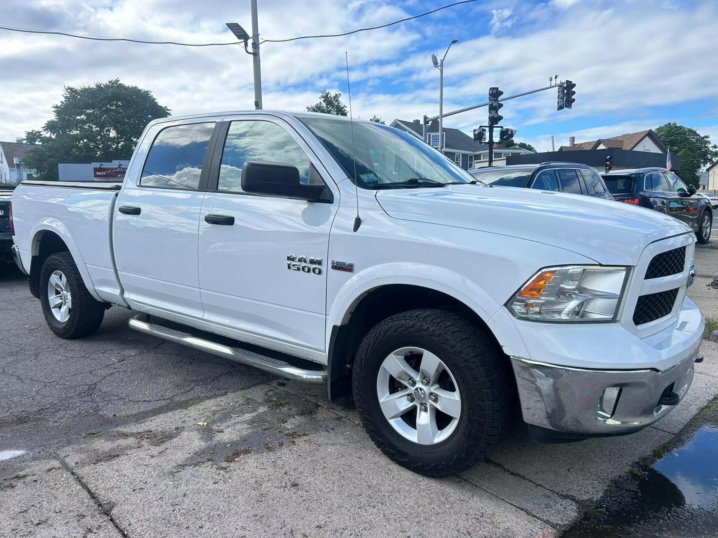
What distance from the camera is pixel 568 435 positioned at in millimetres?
2467

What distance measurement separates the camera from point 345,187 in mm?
3117

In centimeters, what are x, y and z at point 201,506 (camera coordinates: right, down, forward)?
(-74, 112, 259)

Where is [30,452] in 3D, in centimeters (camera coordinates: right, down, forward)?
(-186, 104, 311)

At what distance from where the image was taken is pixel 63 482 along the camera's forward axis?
2.78 meters

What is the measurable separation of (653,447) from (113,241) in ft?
13.5

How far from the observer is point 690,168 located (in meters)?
78.1

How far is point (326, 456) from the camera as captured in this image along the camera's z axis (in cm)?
309

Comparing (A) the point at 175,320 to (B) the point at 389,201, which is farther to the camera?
(A) the point at 175,320

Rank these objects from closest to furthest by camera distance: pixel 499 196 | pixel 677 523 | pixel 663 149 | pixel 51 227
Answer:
pixel 677 523 → pixel 499 196 → pixel 51 227 → pixel 663 149

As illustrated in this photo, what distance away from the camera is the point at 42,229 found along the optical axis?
16.9 feet

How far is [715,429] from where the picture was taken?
11.3ft

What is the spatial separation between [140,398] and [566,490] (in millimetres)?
2881

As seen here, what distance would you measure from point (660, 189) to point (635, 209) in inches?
397

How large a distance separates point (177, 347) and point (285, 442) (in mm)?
2330

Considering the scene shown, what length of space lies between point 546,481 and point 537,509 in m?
0.28

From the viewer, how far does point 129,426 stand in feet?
11.4

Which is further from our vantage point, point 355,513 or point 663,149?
point 663,149

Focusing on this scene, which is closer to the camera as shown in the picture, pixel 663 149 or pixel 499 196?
pixel 499 196

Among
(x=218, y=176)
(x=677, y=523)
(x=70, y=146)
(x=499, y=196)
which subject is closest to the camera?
(x=677, y=523)

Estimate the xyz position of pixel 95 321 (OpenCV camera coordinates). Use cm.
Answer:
(-250, 50, 519)

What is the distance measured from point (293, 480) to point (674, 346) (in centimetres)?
196

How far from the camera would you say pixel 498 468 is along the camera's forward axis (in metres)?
2.98
